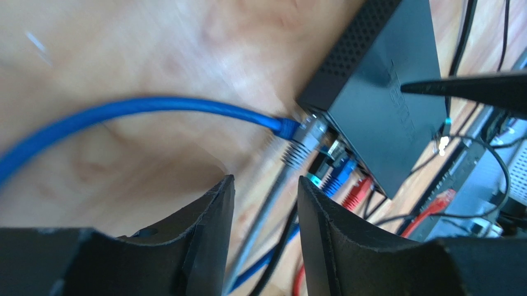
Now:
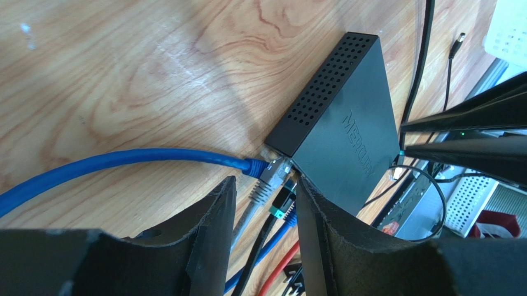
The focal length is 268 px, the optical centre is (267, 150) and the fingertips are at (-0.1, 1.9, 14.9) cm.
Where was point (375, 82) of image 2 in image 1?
[418, 30]
